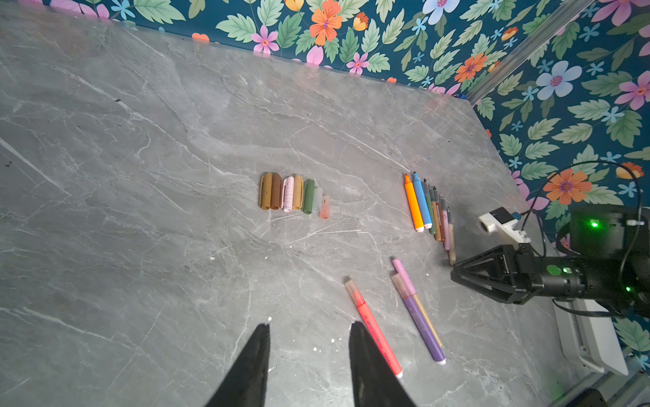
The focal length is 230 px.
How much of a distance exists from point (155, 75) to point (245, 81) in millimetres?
148

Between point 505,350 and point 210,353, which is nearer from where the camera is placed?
point 210,353

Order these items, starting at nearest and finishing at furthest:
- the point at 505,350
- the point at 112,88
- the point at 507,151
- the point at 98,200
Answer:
the point at 98,200 < the point at 112,88 < the point at 505,350 < the point at 507,151

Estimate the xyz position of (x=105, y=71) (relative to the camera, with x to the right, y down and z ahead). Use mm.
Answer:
(-321, -196, 352)

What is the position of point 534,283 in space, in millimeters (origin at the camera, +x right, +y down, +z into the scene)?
(311, 100, 317)

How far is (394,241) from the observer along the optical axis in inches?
16.26

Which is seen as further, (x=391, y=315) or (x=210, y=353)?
(x=391, y=315)

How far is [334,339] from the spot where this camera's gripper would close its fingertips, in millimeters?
248

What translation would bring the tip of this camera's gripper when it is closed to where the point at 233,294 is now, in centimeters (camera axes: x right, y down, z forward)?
(-9.9, 5.5, 19.5)

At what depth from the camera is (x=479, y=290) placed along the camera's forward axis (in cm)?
39.7

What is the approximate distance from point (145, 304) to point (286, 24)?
53.8cm

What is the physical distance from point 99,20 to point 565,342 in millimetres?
1034

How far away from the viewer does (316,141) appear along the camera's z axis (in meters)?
0.446

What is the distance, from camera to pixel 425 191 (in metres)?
0.489

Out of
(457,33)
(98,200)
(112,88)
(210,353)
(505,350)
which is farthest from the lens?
(457,33)

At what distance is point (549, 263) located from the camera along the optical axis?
33.9cm

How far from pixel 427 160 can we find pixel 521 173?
15.38 inches

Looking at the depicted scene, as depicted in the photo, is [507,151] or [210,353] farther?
[507,151]

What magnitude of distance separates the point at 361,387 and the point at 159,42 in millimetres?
559

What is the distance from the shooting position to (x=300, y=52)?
543mm

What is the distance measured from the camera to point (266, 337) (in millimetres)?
88

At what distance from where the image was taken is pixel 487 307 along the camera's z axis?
16.80 inches

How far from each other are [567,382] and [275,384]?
1.813 ft

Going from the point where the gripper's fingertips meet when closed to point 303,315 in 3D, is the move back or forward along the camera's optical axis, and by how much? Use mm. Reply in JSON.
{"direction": "forward", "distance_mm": 214}

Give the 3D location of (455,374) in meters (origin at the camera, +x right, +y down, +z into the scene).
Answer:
(0.223, 0.244, 0.350)

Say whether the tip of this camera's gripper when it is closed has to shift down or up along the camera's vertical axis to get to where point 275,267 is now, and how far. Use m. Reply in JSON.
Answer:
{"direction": "down", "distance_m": 0.030}

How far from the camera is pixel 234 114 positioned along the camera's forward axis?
404 millimetres
